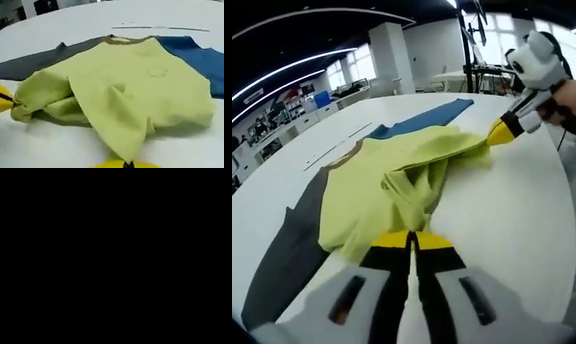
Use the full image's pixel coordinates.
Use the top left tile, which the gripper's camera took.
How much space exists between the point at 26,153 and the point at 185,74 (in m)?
0.258

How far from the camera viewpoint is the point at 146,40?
1.059 feet

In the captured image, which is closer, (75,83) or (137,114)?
(137,114)

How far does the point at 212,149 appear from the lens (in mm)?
134

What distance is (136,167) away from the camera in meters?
0.093

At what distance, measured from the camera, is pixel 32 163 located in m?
0.160

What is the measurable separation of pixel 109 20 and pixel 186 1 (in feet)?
1.664

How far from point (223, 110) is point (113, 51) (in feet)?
0.768

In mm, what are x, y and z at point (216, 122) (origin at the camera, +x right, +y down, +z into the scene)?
(125, 46, 159)

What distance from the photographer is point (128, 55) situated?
0.307 m

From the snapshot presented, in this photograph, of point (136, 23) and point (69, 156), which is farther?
point (136, 23)

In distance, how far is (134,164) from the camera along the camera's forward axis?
0.097 metres

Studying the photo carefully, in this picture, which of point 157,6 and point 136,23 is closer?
point 136,23

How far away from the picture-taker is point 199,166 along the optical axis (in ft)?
0.407

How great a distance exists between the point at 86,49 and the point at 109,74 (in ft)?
0.436

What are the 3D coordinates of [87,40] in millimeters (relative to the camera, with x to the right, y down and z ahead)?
(-69, -118, 423)

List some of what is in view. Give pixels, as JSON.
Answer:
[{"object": "yellow garment", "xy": [117, 89]}]

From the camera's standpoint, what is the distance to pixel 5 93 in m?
0.195
